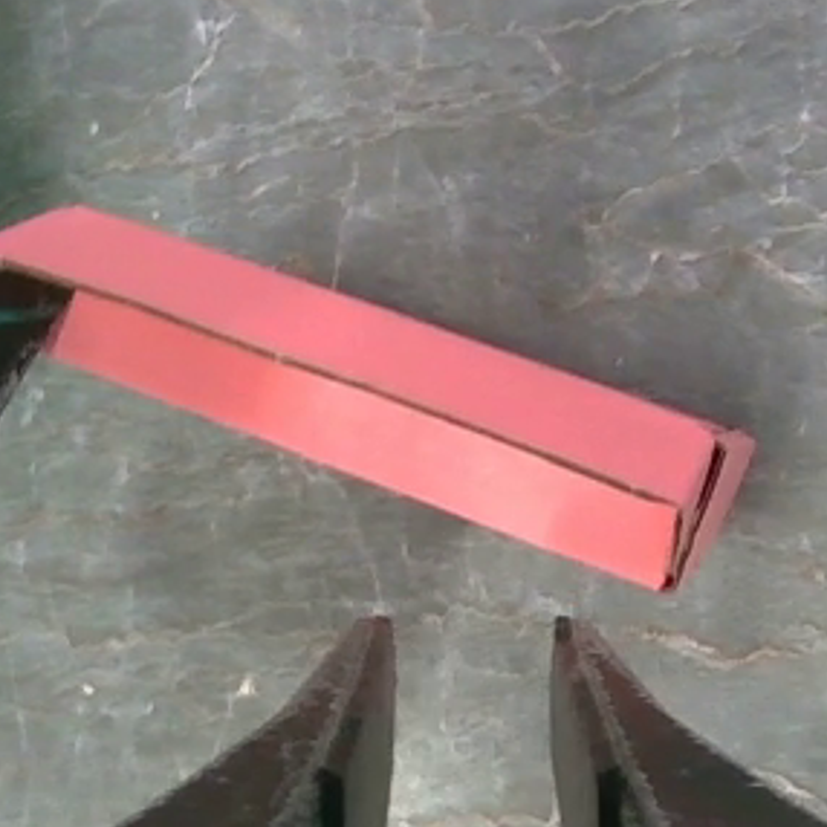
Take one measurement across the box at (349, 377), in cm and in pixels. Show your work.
Real span ≈ 2.7 cm
Opposite edges: (321, 460), (375, 307)
Span in pixels = √((375 − 321)² + (460 − 307)²) = 162 px
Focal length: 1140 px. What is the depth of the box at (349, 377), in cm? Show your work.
Depth = focal length × real span / span in pixels = 1140 × 2.7 / 162 = 19.0 cm
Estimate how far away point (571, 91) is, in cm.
25.8
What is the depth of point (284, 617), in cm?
28.1
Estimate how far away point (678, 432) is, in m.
0.178
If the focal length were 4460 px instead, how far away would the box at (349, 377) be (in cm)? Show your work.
Depth = focal length × real span / span in pixels = 4460 × 2.7 / 162 = 74.3 cm
